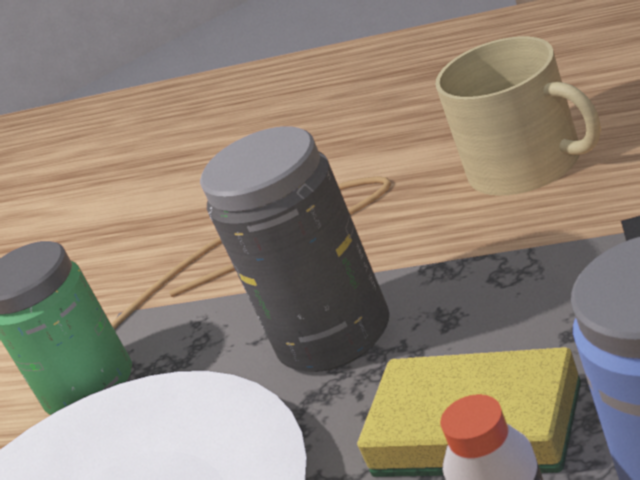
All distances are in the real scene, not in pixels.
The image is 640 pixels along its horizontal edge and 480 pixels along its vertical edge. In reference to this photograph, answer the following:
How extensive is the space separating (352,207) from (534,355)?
29.0cm

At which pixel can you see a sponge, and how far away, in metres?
(438,381), 0.717 metres

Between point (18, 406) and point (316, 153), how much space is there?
0.319 metres

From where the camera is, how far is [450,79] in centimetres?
92.9

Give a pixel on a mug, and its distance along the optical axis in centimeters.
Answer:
[516,119], 87.2 centimeters

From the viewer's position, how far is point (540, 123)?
0.879 meters

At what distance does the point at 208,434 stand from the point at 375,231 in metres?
0.228

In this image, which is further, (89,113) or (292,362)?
(89,113)

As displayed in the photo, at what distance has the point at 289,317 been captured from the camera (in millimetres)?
782

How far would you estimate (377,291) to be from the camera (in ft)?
2.657

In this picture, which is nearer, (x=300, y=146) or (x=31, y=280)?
(x=300, y=146)

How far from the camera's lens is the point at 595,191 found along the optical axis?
87.3 cm

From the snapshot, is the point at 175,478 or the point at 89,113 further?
the point at 89,113

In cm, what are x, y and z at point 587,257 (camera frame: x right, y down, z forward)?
(17.7, 1.2, 81.2)

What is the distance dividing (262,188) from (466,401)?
0.207 metres

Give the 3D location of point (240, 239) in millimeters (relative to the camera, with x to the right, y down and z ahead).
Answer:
(-49, 0, 755)

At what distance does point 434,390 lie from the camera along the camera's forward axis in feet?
2.336

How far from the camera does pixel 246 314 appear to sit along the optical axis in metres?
0.901

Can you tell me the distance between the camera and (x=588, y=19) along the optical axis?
1.102 metres
